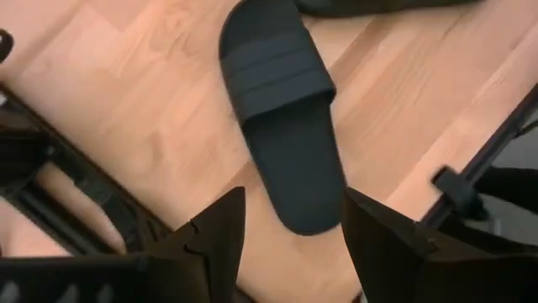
After a 8 inches push forward along its pointing axis, is the end effector still shy of the black slide near (281,87)?
=> No
the move, not forward, that aims the claw at the black slide near (281,87) (inches)?
=> Translate 0 inches to the left and 1 inch up.
